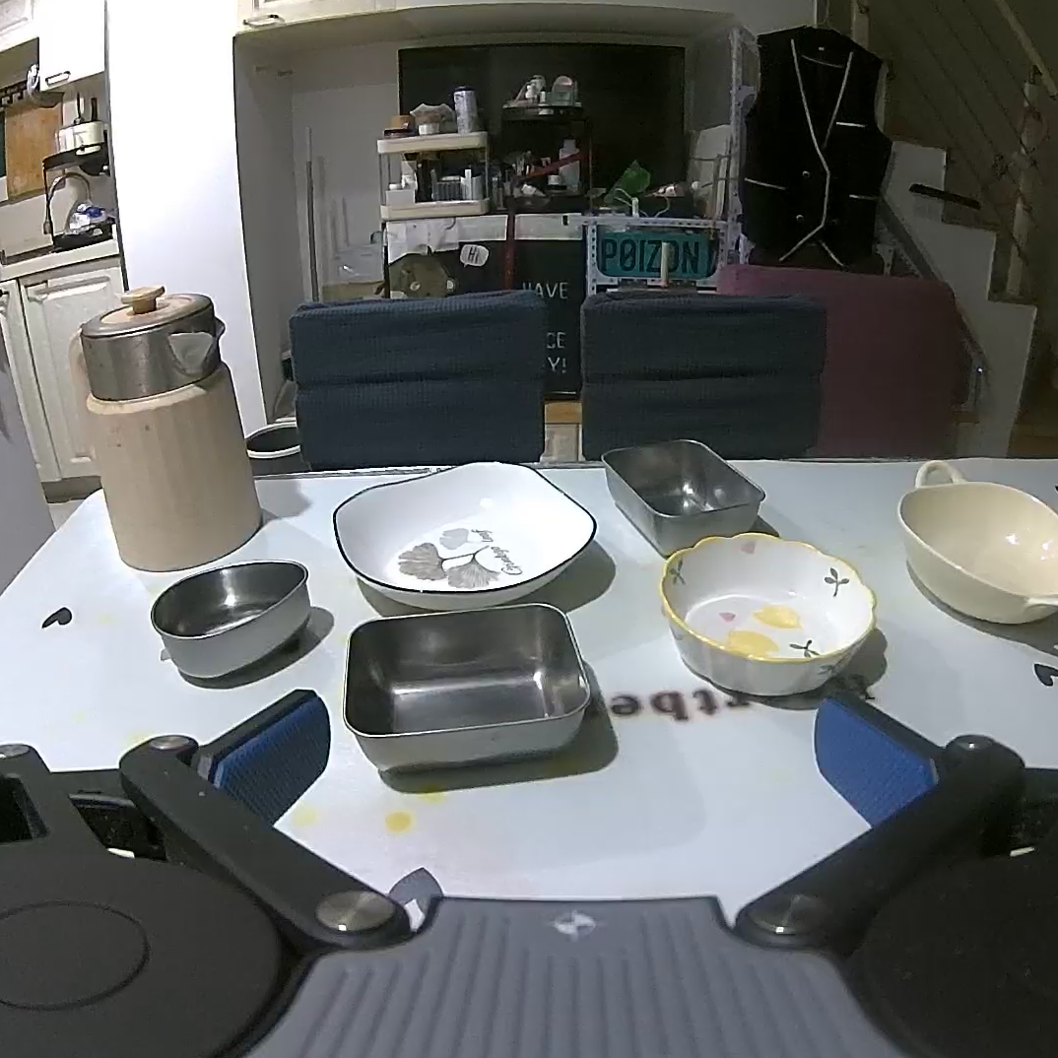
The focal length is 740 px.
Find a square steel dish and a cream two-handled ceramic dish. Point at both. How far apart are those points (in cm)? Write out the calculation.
Square steel dish: at (489, 685), depth: about 47.0 cm
Cream two-handled ceramic dish: at (993, 552), depth: about 58.9 cm
Offset across the image: about 44.0 cm
Depth offset = 58.9 - 47.0 = 11.9 cm
Total distance = sqrt(offset across the image^2 + depth offset^2) = sqrt(44.0^2 + 11.9^2) = 45.6 cm
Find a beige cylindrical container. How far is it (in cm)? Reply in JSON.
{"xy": [166, 435], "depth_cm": 53.1}
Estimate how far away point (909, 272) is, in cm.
208.5
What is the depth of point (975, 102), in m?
1.838
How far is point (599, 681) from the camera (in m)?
0.479
